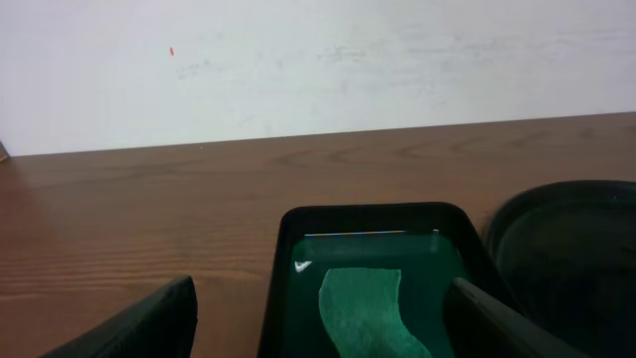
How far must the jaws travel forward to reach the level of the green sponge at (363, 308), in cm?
10.9 centimetres.
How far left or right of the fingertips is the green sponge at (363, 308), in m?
0.034 metres right.
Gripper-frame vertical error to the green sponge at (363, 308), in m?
0.127 metres down.
